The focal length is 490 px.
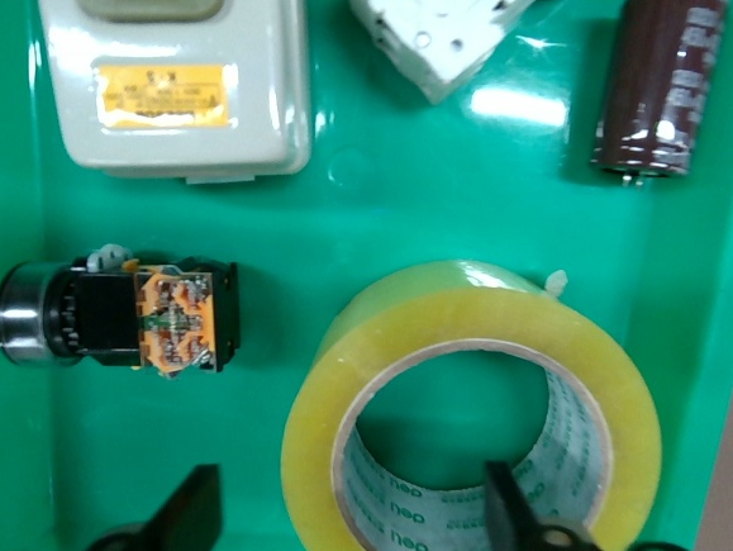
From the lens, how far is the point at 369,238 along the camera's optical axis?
0.573 ft

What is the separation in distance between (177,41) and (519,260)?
125mm

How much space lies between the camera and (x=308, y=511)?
0.140m

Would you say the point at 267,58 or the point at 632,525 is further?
the point at 632,525

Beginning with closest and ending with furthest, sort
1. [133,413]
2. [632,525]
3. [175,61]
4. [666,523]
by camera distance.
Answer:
[175,61] → [632,525] → [666,523] → [133,413]

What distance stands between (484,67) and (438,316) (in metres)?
0.090

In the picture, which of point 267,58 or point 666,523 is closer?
point 267,58

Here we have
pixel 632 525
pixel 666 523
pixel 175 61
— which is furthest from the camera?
pixel 666 523

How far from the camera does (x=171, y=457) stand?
7.57 inches

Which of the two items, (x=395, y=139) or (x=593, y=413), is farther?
(x=395, y=139)

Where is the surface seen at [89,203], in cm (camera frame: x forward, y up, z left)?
(17.4, 2.5, 9.6)

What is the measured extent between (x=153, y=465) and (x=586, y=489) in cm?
15.9

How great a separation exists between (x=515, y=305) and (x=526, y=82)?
83mm

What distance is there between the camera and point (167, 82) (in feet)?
0.392

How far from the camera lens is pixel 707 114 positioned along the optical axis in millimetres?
152

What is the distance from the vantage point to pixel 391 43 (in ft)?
0.466

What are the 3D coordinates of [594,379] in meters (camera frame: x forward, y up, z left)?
(0.132, -0.029, -0.063)

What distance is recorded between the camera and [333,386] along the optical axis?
13.1 centimetres

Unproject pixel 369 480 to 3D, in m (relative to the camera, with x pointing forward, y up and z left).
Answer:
(0.174, -0.074, -0.001)

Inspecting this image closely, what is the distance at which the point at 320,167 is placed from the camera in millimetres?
170

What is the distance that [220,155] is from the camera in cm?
12.4

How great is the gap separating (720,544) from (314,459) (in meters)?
0.185

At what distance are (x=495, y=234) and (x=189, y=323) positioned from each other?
107mm
